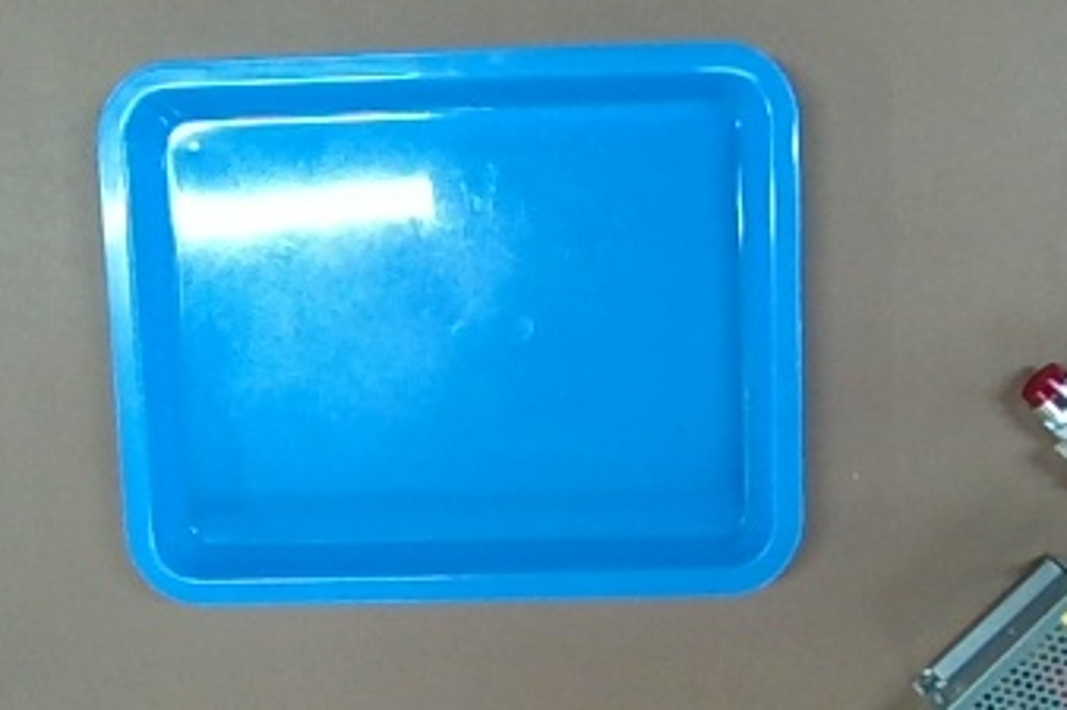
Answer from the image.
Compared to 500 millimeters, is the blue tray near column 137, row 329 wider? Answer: No.
